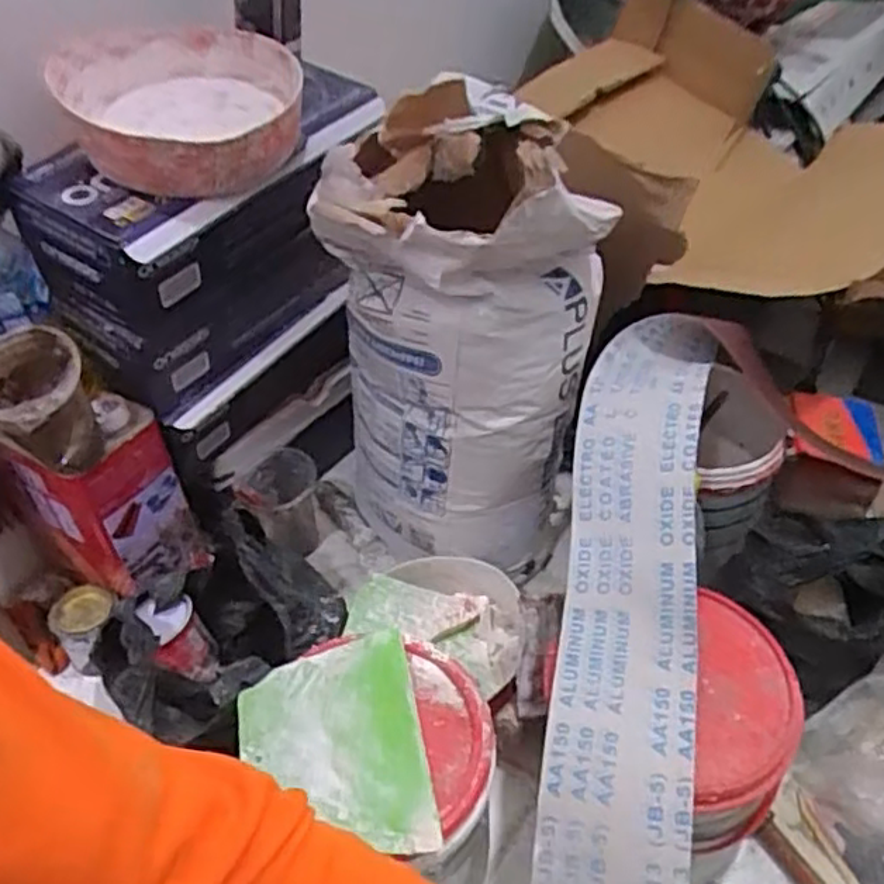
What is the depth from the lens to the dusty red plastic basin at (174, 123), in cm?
72.5
